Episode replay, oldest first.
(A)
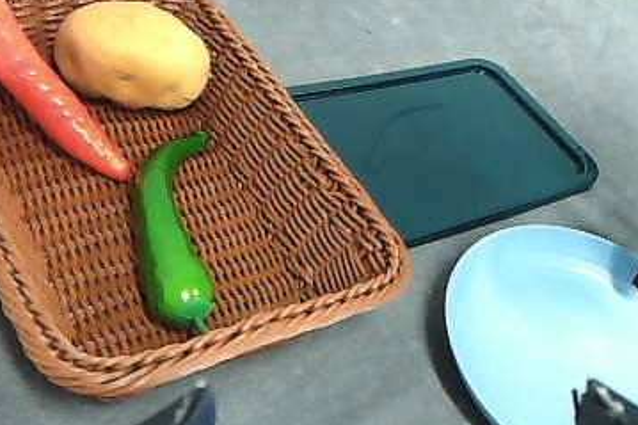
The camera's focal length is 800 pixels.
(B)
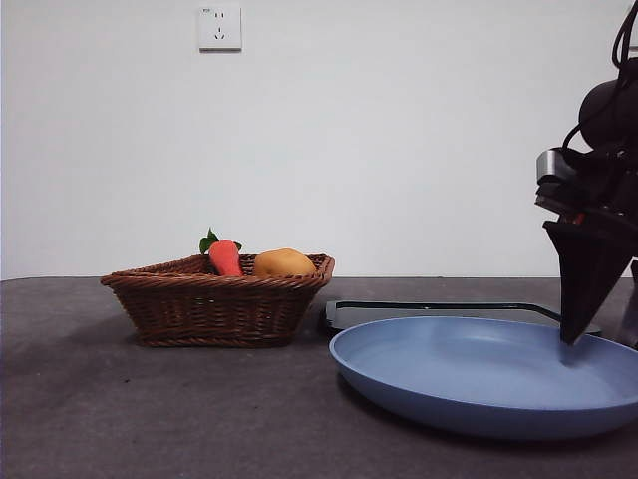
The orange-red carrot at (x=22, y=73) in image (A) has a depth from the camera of 452 mm.
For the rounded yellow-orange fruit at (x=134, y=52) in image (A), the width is 91 mm.
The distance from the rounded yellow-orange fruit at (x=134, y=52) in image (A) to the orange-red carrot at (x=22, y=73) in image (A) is 64 mm.
